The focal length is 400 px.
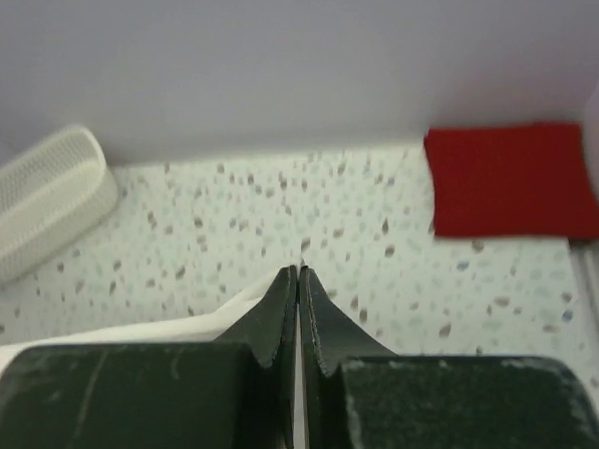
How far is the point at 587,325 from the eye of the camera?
20.26 inches

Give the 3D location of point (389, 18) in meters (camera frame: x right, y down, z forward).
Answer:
(0.126, -0.289, 0.549)

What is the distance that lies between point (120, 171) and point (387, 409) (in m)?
0.941

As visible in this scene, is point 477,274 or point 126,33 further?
point 126,33

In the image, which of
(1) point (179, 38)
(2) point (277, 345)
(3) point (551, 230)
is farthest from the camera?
(1) point (179, 38)

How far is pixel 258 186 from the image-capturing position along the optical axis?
2.481ft

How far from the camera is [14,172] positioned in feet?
2.797

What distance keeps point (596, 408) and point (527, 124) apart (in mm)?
440

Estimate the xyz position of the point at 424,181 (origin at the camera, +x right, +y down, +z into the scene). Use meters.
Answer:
(0.214, -0.073, 0.674)

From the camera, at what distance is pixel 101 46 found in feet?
2.125

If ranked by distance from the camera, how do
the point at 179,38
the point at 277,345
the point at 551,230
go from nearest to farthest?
the point at 277,345, the point at 551,230, the point at 179,38

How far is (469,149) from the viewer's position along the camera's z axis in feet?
2.138

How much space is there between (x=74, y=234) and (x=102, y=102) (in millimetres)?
265

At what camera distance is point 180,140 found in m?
0.833

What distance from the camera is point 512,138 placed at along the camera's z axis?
64.8 centimetres

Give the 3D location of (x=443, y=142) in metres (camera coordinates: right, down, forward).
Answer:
(0.245, -0.139, 0.667)

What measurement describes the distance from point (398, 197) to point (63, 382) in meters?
0.669

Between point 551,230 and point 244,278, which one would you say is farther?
point 244,278

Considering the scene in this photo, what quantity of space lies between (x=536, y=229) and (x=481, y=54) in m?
0.270

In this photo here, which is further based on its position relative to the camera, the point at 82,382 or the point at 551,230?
the point at 551,230

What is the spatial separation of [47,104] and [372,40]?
64.9 centimetres

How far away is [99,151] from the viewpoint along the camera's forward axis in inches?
30.92

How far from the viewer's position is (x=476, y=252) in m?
0.593
